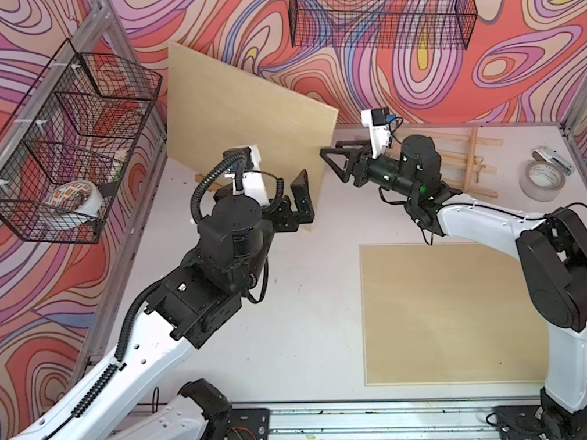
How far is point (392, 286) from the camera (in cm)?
91.5
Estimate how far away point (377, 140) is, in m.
0.787
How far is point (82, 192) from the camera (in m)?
0.736
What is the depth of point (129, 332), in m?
0.458
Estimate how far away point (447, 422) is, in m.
0.771
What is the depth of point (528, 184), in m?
1.055
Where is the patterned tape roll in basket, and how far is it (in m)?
(85, 197), 0.726 m
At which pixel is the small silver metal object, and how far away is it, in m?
(545, 154), 1.131 m
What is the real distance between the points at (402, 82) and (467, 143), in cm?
24.2
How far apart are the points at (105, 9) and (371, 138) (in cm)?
66.8
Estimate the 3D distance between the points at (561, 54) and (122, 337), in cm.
112.1
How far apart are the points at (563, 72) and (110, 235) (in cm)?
121.6
